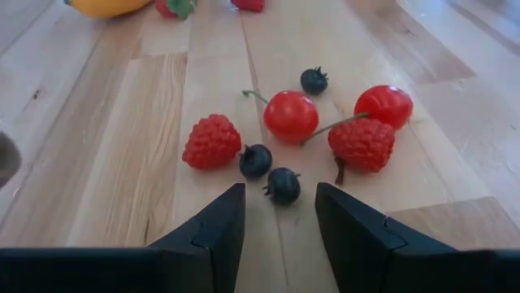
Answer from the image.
- the small dark round berry seen at (255,158) distance along gripper axis: 1.2cm.
- distance, fingertips to the raspberry seen at (214,146): 3.8cm.
- sideways move to the small dark round berry seen at (255,158): Left by 1.3cm.
